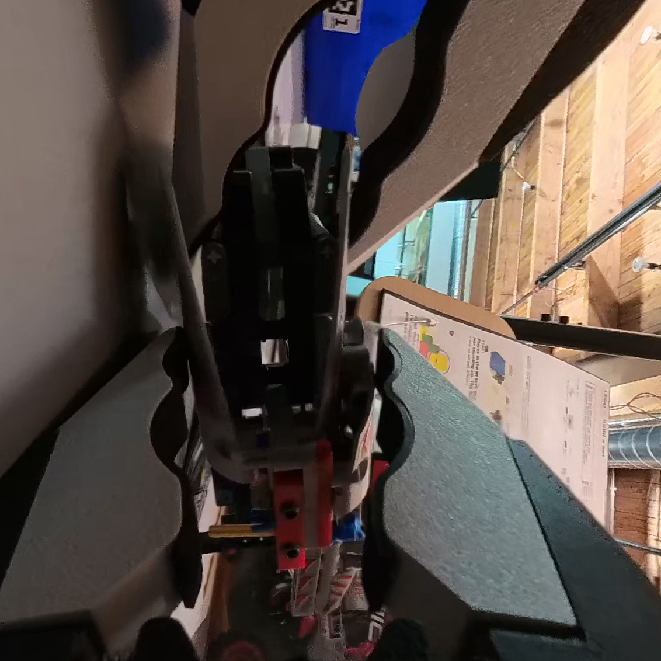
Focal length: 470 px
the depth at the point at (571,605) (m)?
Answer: The z-distance from the camera to the point at (571,605) is 0.063 metres.
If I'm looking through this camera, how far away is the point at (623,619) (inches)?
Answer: Relative to the camera, the point at (623,619) sits at a depth of 2.4 inches.
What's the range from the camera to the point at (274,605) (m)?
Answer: Measured from the camera, the point at (274,605) is 0.317 metres away.
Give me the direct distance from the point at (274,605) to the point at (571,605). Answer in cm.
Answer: The direct distance between the point at (274,605) and the point at (571,605) works out to 30.9 centimetres.
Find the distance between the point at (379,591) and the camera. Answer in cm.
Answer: Along the camera's viewing axis, the point at (379,591) is 7.5 centimetres out.
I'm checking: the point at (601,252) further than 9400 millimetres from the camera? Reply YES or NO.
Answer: NO
